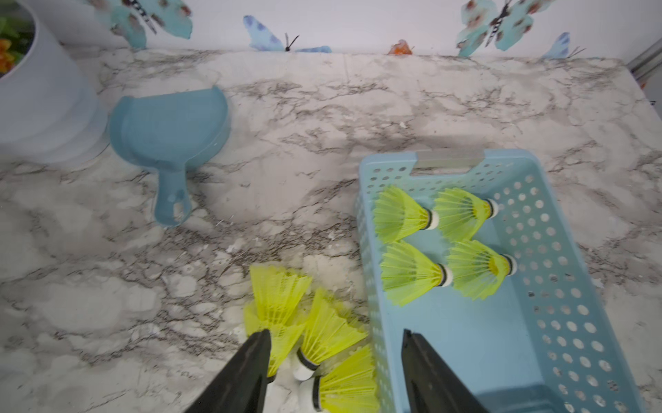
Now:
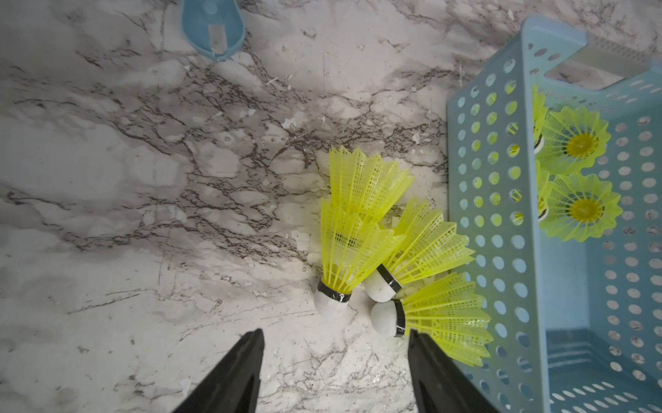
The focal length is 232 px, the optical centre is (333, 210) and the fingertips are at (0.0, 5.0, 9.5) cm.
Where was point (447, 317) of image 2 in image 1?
[348, 388]
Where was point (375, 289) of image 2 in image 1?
[294, 369]
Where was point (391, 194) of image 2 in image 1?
[296, 294]
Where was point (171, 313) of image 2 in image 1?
[145, 407]
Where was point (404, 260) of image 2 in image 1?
[312, 342]
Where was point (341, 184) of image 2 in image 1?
[260, 293]
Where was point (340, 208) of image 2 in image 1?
[257, 308]
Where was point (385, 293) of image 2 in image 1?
[303, 372]
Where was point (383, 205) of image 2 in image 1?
[292, 303]
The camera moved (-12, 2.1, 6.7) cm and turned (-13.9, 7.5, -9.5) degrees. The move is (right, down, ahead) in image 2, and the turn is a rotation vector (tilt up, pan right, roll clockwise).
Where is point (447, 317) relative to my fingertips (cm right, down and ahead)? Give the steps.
Match in image 1: (348, 388)
Lens distortion: small
Corrected for the turn = (348, 388) rotated by (13.9, -7.5, 9.5) degrees = (296, 310)
Shift in x = 296 − 447 = -151 px
Pixels from centre = 296 − 333 = -37 px
Depth = (focal length × move right − pixels from centre × move ahead) ÷ shift = (232 × (-12) − (-37) × 6.7) ÷ (-151) = (-2784 − (-247.9)) ÷ (-151) = -2536.1 ÷ (-151) = 16.8 cm
Right of the camera ≈ 8.2 cm
Down from the camera ≈ 7.3 cm
Offset = (right, down, depth) − fingertips = (8.2, 7.3, 16.8) − (0.0, 5.0, 9.5) = (8.2, 2.3, 7.3) cm
Between the fingers? no
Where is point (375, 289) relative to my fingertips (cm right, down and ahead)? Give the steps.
Match in image 1: (294, 369)
Lens distortion: small
Corrected for the turn = (294, 369) rotated by (13.9, -7.5, 9.5) degrees = (249, 291)
Shift in x = 249 − 375 = -126 px
Pixels from centre = 249 − 333 = -84 px
Depth = (focal length × move right − pixels from centre × move ahead) ÷ shift = (232 × (-12) − (-84) × 6.7) ÷ (-126) = (-2784 − (-562.8)) ÷ (-126) = -2221.2 ÷ (-126) = 17.6 cm
Right of the camera ≈ 3.2 cm
Down from the camera ≈ 5.6 cm
Offset = (right, down, depth) − fingertips = (3.2, 5.6, 17.6) − (0.0, 5.0, 9.5) = (3.2, 0.6, 8.1) cm
Between the fingers? no
